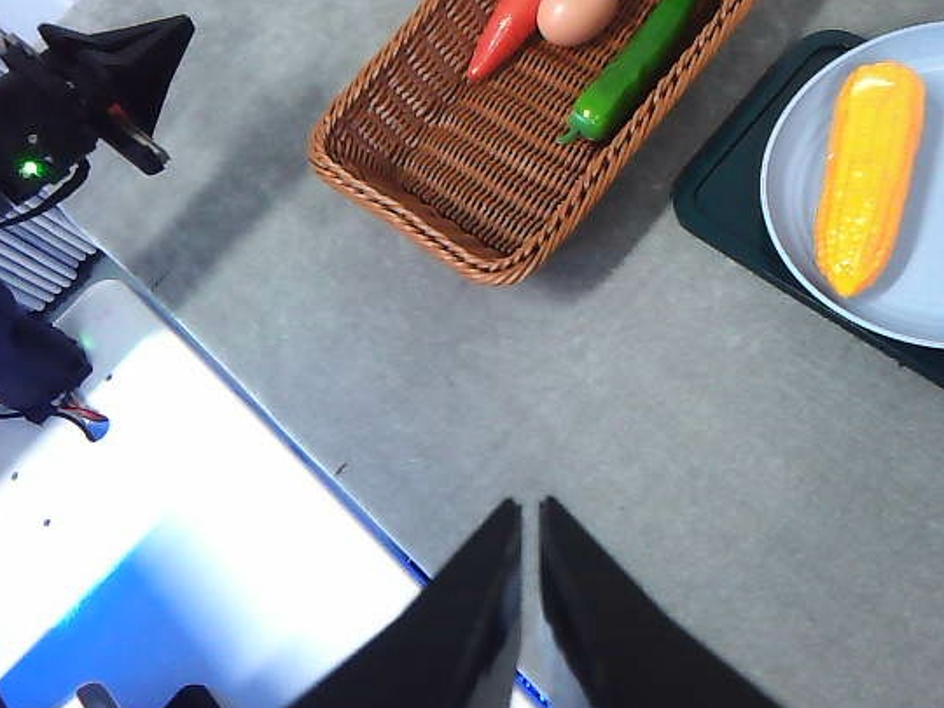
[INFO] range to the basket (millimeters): 539
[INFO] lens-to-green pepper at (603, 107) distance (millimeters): 477
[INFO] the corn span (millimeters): 133
